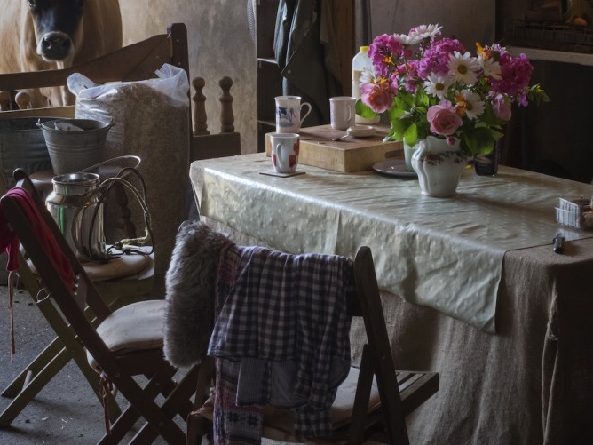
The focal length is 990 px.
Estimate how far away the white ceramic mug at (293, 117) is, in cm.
378.7
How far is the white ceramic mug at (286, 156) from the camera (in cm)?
356.1
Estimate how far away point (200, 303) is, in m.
2.352
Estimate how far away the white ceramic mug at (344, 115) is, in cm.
395.5
